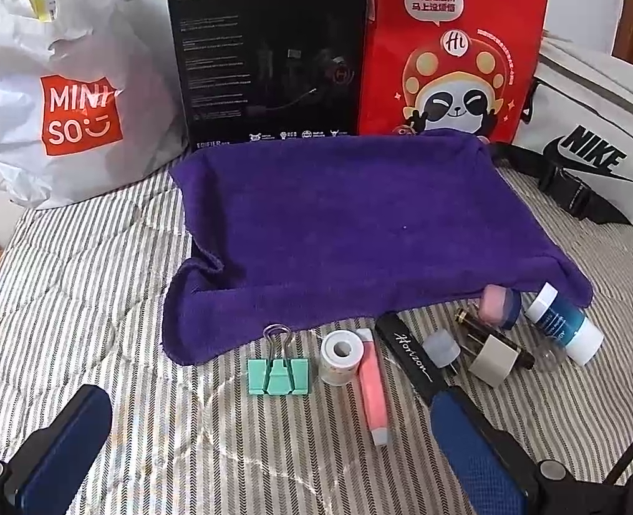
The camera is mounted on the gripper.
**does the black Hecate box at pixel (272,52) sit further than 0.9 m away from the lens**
no

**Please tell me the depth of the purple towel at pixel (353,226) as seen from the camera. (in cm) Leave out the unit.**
36.6

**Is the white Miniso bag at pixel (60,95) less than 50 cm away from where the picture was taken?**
yes

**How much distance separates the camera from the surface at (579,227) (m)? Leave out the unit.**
0.408

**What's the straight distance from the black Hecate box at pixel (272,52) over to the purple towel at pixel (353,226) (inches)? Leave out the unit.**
8.3

